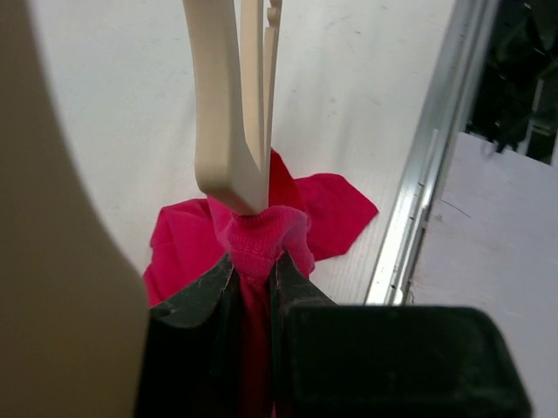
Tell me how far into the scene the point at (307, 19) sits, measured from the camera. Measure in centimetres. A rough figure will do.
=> Looks like 43 cm.
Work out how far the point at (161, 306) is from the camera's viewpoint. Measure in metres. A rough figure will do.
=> The point at (161, 306) sits about 0.08 m away.
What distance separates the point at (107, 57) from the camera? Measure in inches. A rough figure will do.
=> Roughly 16 in from the viewpoint.
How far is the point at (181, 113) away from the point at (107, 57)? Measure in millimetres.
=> Approximately 120 mm.
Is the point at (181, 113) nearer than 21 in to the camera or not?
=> yes
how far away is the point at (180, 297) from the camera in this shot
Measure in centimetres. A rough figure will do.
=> Around 9 cm.
